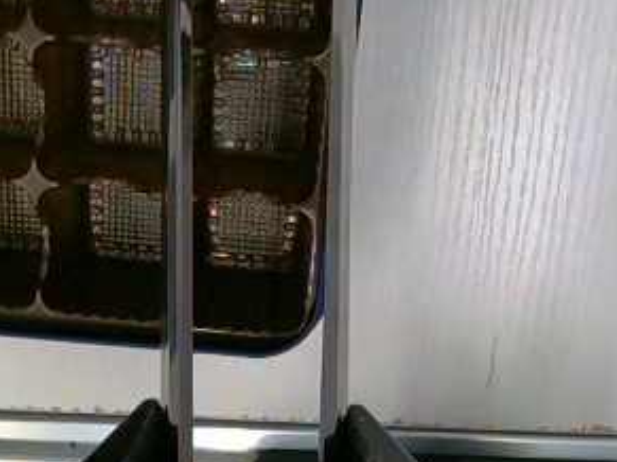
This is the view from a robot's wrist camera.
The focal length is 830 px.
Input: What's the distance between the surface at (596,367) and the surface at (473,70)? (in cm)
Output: around 12.4 centimetres
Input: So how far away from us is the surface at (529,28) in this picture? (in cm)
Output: around 28.5 centimetres
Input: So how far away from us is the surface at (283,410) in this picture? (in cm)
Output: around 32.8 centimetres
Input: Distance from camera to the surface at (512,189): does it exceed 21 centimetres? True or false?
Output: true
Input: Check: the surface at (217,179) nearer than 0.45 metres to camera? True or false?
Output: true
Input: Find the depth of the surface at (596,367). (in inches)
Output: around 12.7 inches
